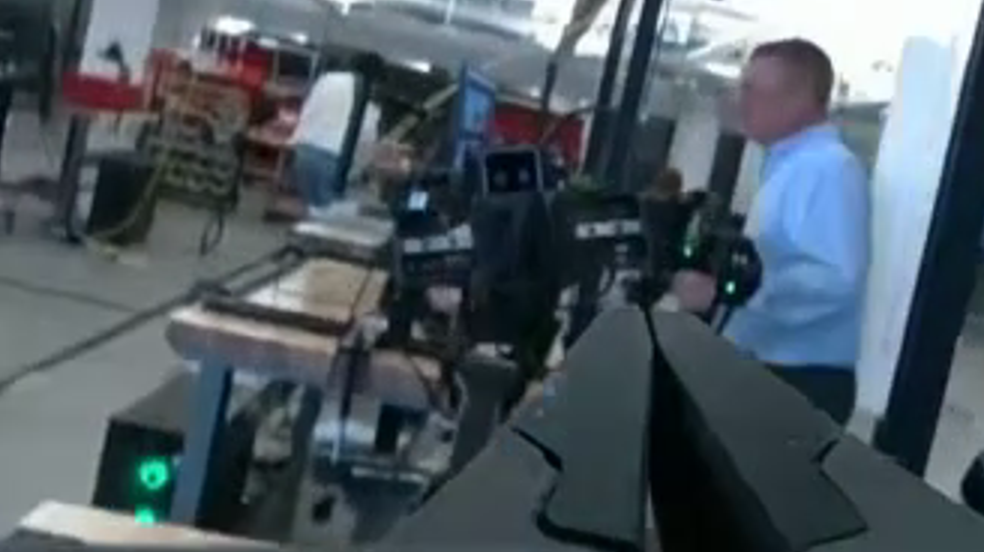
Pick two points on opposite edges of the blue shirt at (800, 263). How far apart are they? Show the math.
Actual size: about 53.5 cm
Edges: (791, 363), (814, 127)
Apparent size = sqrt((814 - 791)^2 + (363 - 127)^2) = 237 px
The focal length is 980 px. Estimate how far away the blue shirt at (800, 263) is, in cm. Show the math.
Distance from the camera = focal length * actual size / apparent size = 980 * 53.5 / 237 = 221.2 cm
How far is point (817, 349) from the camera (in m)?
2.146
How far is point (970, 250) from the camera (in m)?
0.779
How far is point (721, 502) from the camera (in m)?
0.074
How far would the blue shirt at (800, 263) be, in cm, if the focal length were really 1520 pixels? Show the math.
Distance from the camera = focal length * actual size / apparent size = 1520 * 53.5 / 237 = 343.1 cm
